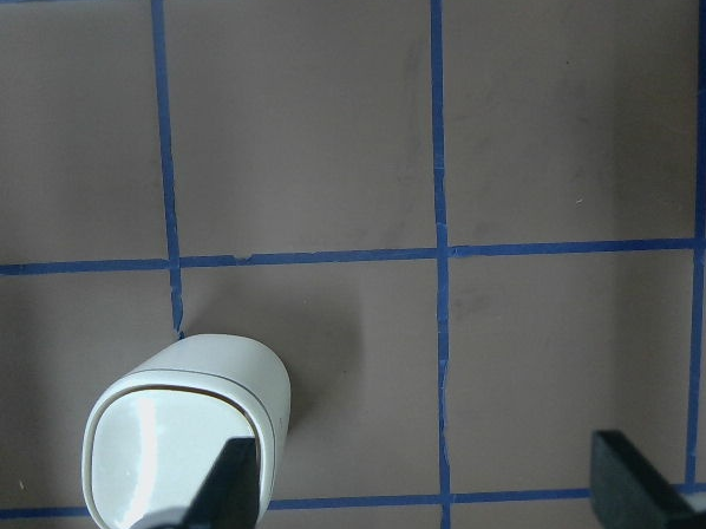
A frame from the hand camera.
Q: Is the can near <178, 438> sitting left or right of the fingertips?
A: left
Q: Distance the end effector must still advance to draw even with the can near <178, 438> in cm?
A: approximately 21.6cm
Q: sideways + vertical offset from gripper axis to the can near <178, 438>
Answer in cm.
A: left 15.5cm, down 10.1cm
